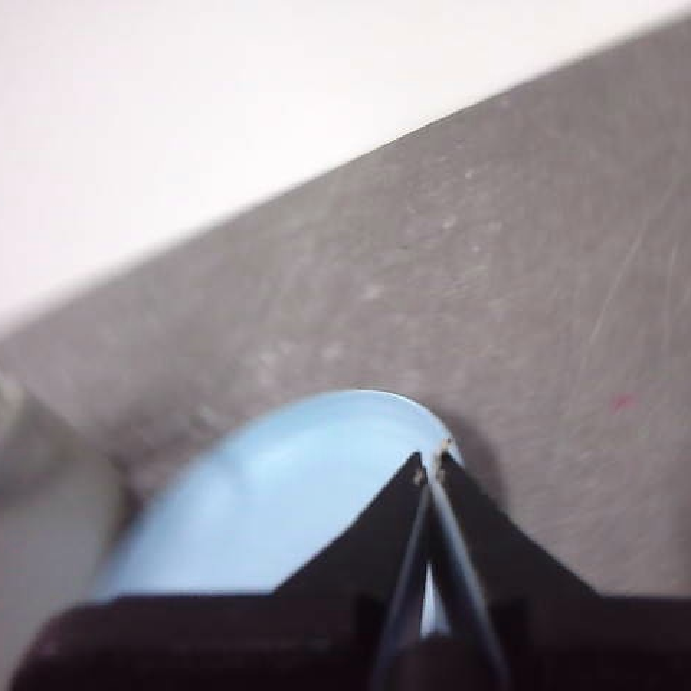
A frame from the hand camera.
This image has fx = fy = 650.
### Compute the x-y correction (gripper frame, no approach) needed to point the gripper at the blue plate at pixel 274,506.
left by 8.2 cm, then down by 13.2 cm

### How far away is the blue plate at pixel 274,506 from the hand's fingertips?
approx. 23.4 cm

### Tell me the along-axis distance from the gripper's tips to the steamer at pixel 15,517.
approx. 13.2 cm

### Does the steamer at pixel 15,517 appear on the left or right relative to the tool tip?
left

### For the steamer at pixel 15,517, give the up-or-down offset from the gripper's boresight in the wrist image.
down by 10.8 cm

